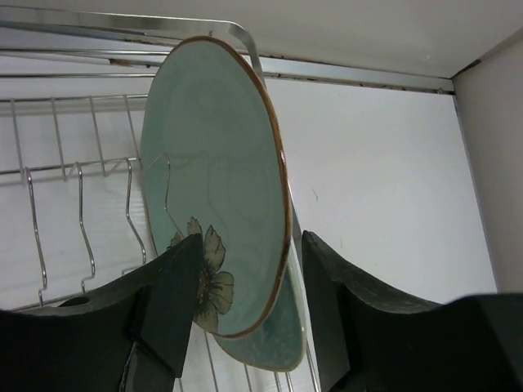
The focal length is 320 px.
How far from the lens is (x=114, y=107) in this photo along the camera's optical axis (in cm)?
32.1

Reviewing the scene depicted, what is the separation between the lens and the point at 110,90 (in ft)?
1.058

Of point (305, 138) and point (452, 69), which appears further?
point (452, 69)

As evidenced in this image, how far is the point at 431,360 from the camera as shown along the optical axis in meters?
0.038

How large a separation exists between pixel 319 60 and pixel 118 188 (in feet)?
1.052

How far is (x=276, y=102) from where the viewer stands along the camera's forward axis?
15.68 inches

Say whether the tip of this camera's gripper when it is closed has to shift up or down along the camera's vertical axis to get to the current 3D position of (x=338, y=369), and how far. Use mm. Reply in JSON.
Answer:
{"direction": "down", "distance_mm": 19}

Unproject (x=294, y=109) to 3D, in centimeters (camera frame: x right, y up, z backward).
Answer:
(4.0, 11.3, -40.7)

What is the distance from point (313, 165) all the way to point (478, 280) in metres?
0.317

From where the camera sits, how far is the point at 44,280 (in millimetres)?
267

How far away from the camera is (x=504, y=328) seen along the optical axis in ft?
0.102

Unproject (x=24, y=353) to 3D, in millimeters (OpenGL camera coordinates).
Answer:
(-31, -21, -42)

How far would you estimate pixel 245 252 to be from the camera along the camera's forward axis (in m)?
0.187

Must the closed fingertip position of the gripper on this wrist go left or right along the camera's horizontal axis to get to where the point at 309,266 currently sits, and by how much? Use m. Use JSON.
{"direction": "right", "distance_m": 0.022}

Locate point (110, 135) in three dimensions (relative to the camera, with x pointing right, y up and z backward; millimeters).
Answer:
(-149, 62, -314)

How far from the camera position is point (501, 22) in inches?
17.35

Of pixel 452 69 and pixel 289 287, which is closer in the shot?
pixel 289 287

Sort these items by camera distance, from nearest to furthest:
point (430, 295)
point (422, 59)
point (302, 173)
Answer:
point (302, 173)
point (430, 295)
point (422, 59)

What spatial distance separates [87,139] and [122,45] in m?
0.112

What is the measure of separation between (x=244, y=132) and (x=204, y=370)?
0.246 meters

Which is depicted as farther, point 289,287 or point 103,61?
point 103,61

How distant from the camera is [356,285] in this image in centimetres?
8.4

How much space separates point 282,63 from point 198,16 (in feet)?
0.403

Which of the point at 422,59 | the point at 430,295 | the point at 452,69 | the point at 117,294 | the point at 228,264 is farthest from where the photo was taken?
the point at 452,69

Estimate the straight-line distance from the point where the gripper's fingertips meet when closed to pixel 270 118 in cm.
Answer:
5.7

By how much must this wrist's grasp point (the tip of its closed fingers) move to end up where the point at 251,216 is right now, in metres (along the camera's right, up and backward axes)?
(-0.001, 0.009, -0.027)

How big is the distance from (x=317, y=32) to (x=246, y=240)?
0.328 metres
